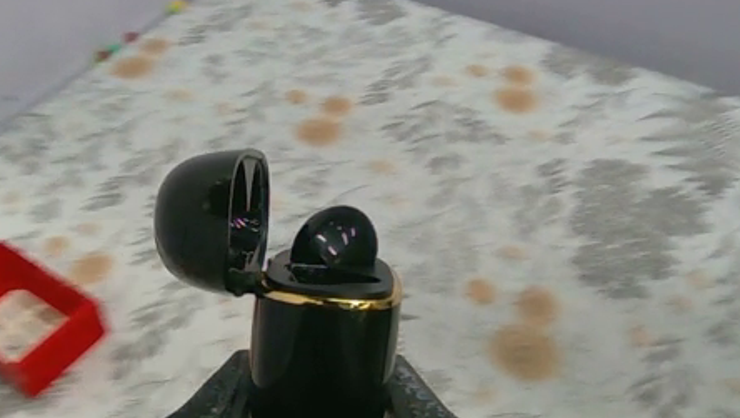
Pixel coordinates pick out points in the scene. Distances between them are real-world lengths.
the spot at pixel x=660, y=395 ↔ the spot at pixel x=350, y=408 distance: 0.39 m
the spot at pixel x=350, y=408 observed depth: 0.10 m
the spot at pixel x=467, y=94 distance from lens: 0.67 m
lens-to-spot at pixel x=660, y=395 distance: 0.44 m
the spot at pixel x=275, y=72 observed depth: 0.68 m
